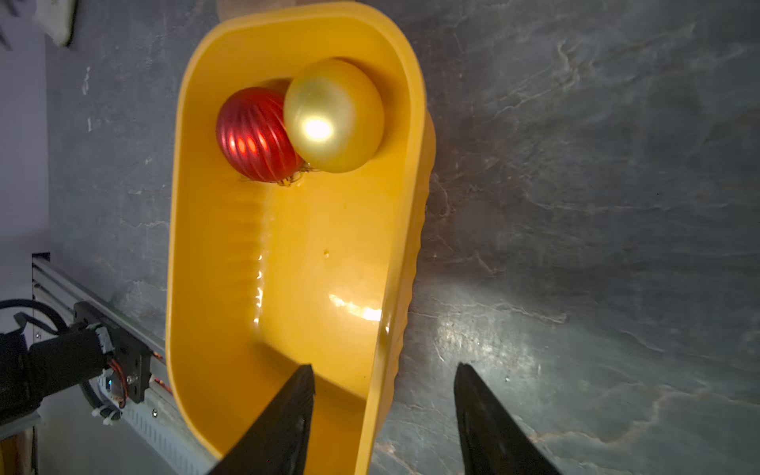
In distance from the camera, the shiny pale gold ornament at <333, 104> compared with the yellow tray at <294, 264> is closer.
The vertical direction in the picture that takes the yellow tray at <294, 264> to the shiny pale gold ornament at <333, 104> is up.
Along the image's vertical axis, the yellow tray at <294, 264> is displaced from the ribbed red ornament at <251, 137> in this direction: down.
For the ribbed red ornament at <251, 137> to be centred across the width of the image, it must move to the right.
